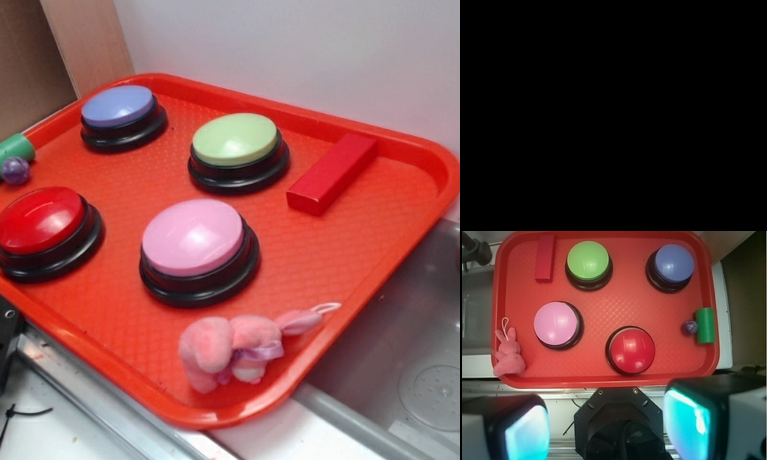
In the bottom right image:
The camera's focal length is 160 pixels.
I'm curious how wide the ball @ <690, 327> is. Answer in m. Use a full sentence.
Answer:
Measured across, the ball @ <690, 327> comes to 0.026 meters.
how far away is the purple button @ <673, 260> from the camera in this shot
Answer in m. Use a full sentence.
Answer:
The purple button @ <673, 260> appears at a camera distance of 0.264 meters.
